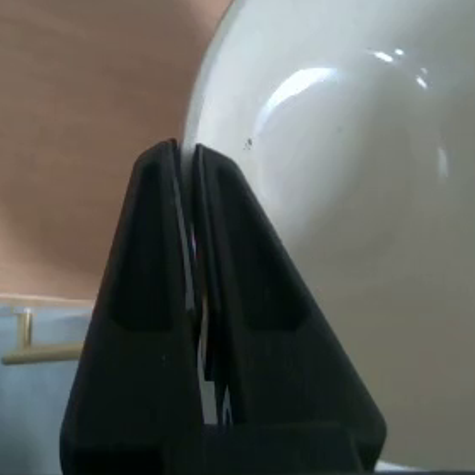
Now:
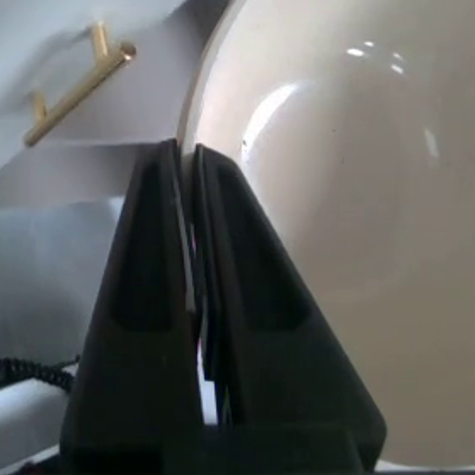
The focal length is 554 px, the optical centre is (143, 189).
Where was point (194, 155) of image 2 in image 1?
on the gripper
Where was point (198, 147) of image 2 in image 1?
on the gripper
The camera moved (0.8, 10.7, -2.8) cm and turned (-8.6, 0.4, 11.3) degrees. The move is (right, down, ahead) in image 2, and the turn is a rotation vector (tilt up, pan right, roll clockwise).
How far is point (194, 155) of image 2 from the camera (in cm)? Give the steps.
Same point in image 1: it moves with the camera, so can't triangulate
Depth by eye ≈ 11.2 cm
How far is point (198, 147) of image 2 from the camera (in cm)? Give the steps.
Same point in image 1: it moves with the camera, so can't triangulate
Depth by eye ≈ 11.3 cm
